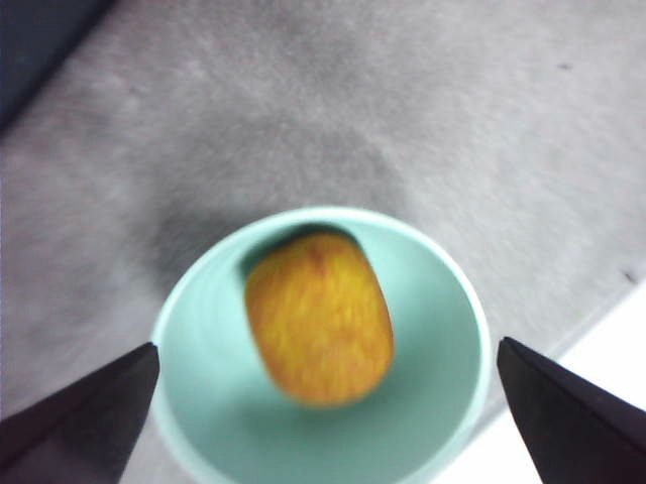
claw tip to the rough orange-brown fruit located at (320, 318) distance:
0.05 metres
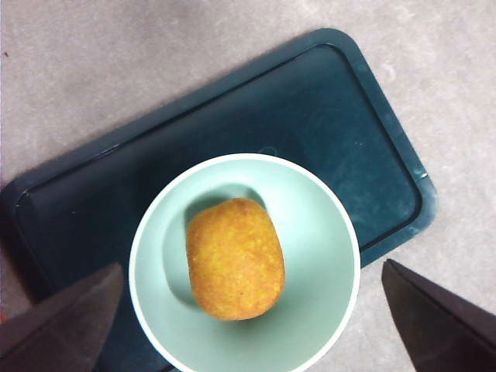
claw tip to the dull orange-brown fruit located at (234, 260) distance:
0.07 metres
